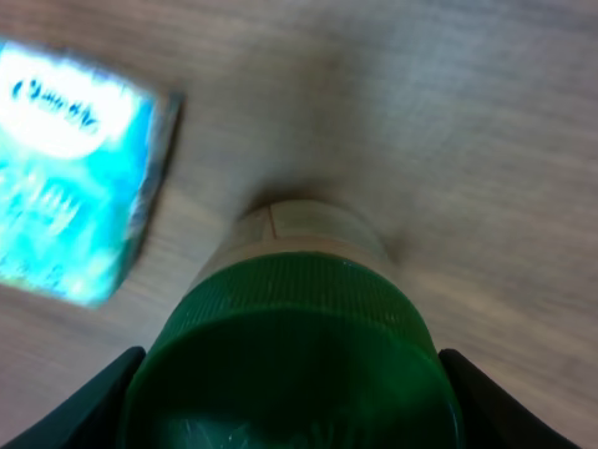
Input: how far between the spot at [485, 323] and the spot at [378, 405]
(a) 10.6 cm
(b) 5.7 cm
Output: (a)
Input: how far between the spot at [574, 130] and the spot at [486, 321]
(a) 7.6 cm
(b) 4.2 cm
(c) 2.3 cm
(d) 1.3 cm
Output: (a)
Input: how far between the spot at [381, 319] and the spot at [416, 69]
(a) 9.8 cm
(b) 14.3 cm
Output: (a)
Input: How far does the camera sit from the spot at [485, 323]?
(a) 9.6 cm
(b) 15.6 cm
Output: (b)
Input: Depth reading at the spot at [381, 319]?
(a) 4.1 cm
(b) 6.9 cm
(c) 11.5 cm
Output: (b)
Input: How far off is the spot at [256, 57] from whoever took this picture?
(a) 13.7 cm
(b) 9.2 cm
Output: (a)
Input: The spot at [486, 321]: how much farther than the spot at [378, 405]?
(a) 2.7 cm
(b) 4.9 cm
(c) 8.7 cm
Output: (c)
